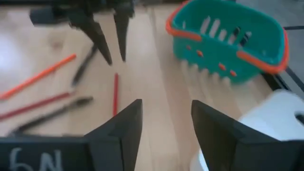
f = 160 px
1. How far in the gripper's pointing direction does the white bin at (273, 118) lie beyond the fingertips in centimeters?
14.1 cm
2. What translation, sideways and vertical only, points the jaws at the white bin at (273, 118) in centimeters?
20.9 cm to the right, 9.7 cm down
